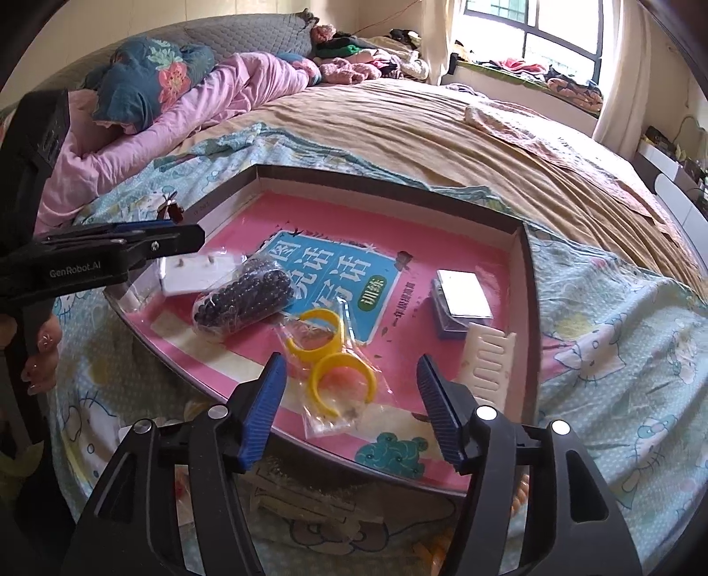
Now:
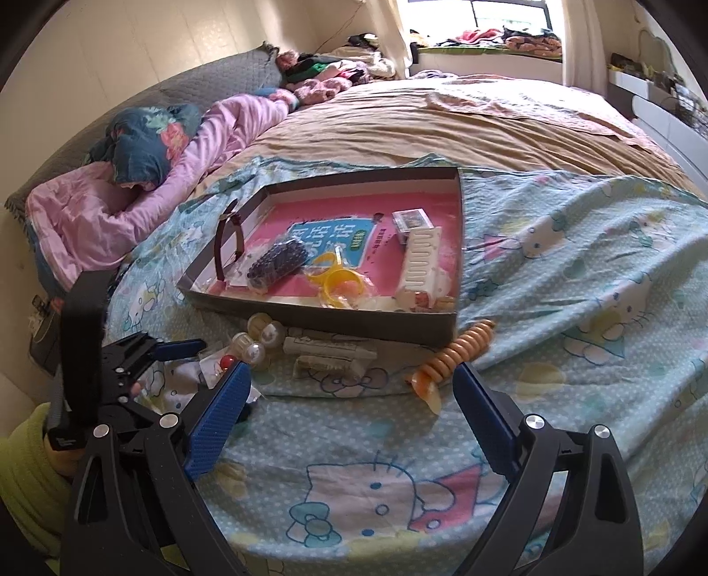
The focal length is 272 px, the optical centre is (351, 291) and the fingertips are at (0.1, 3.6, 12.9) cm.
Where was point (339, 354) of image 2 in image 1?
[326, 511]
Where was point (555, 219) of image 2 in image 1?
[616, 330]
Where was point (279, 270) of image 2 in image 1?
[245, 316]
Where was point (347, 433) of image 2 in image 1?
out of view
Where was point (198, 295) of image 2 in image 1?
[123, 316]
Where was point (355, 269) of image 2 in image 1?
[362, 347]
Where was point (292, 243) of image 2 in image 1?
[272, 275]
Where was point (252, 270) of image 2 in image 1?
[204, 313]
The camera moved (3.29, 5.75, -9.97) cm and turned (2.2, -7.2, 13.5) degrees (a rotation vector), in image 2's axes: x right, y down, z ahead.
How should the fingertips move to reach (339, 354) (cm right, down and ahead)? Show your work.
In image 1: (326, 511)
Lens distortion: too large to triangulate
Estimated depth ≈ 18.8 cm
Right of the camera = (x - centre x) × depth / focal length = (339 - 351) × 18.8 / 272 = -0.8 cm
Down from the camera = (y - centre y) × depth / focal length = (354 - 291) × 18.8 / 272 = 4.4 cm
From the fingertips = (right, down, depth) - fingertips = (-0.8, 4.4, 18.8) - (0.1, 3.6, 12.9) = (-0.9, 0.8, 5.9) cm
Is that point where the fingertips would close? no
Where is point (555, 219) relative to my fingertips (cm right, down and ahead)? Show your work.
In image 1: (616, 330)
Lens distortion: too large to triangulate
Estimated depth ≈ 21.5 cm
Right of the camera ≈ 21.1 cm
Down from the camera ≈ -7.5 cm
From the fingertips = (right, down, depth) - fingertips = (21.1, -7.5, 21.5) - (0.1, 3.6, 12.9) = (21.0, -11.1, 8.6) cm
Is that point where the fingertips would close? no
